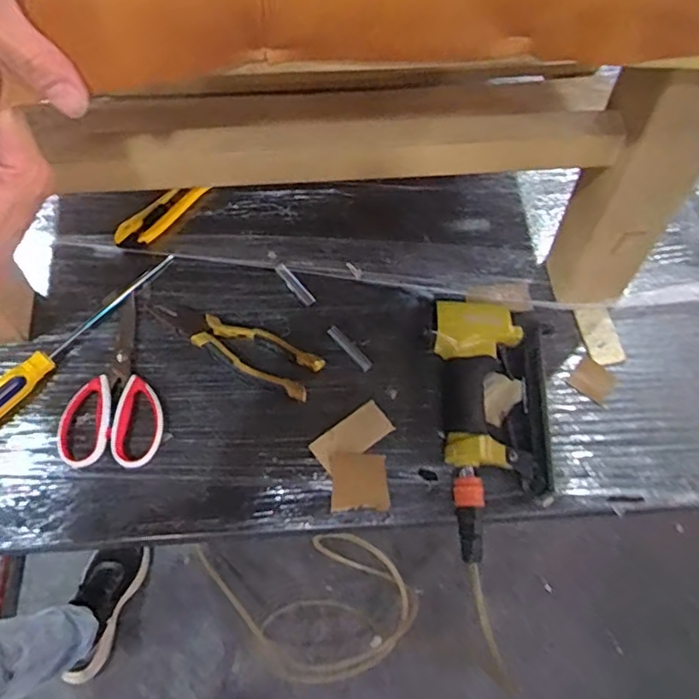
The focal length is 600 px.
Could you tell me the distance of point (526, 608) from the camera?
3.941 feet

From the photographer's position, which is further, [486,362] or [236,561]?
[236,561]

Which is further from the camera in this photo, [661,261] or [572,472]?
[661,261]

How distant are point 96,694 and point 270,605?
357mm

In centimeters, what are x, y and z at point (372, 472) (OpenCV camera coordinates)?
(2.3, 12.0, 59.2)

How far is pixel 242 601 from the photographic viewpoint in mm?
1210

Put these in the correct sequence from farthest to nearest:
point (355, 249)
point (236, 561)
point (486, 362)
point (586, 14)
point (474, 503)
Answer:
point (236, 561) > point (355, 249) > point (486, 362) > point (474, 503) > point (586, 14)

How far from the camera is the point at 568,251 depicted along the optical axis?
0.589 meters

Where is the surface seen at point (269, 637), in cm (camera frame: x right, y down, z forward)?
(-15.7, 56.4, 118.3)

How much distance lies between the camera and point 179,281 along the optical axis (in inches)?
26.55

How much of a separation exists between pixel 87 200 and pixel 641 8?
0.622 m

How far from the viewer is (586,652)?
43.71 inches

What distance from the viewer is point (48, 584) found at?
1.206 meters

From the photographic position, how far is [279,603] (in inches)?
47.54

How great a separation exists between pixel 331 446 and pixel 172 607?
803 mm

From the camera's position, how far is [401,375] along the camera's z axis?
637 millimetres

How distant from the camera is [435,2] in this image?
0.317 meters

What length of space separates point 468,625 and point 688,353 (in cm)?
71.2

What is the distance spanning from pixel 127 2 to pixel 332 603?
3.743ft

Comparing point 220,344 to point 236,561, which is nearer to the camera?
point 220,344

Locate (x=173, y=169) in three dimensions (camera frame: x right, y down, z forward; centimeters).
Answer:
(-13.9, -14.3, 47.9)

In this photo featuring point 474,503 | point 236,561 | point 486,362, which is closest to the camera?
point 474,503

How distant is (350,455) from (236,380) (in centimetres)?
14.3
